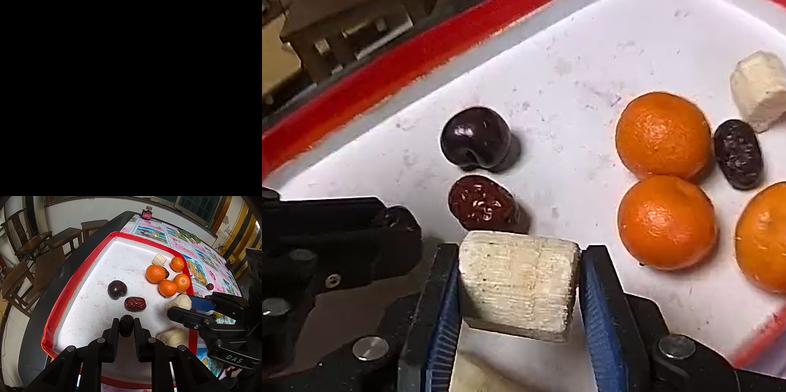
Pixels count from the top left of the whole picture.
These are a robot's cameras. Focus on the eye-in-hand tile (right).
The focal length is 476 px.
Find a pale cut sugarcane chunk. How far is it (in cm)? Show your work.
Pixel: (516, 284)
Edges: (460, 279), (576, 293)
Size in the image = √((576 − 460)² + (293 − 279)²) = 117 px
Actual size ≈ 2.7 cm
Distance = focal length × actual size / size in the image = 476 × 2.7 / 117 = 11.0 cm
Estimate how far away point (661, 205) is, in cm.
14.5
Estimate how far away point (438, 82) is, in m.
0.252
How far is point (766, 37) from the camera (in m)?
0.221
